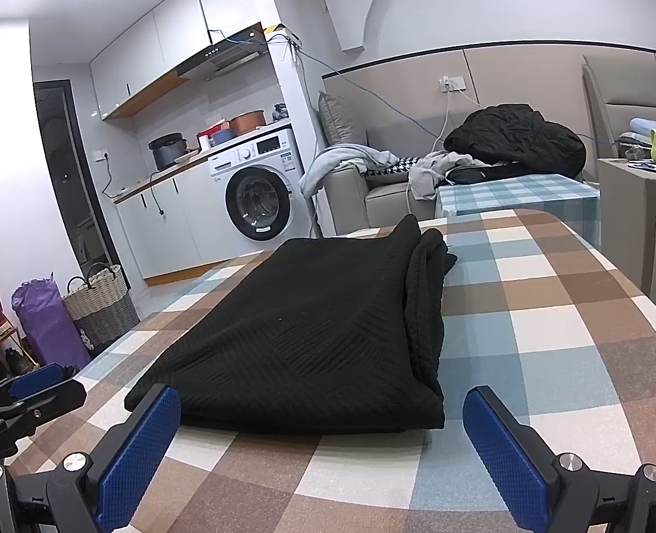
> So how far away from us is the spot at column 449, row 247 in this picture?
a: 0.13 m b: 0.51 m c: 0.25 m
b
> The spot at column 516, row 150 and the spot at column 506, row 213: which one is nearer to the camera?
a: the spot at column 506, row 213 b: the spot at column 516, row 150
a
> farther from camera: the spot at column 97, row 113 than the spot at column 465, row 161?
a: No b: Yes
b
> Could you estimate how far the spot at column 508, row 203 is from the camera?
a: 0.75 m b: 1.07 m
b
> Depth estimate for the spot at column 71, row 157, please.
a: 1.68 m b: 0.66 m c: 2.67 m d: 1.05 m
c
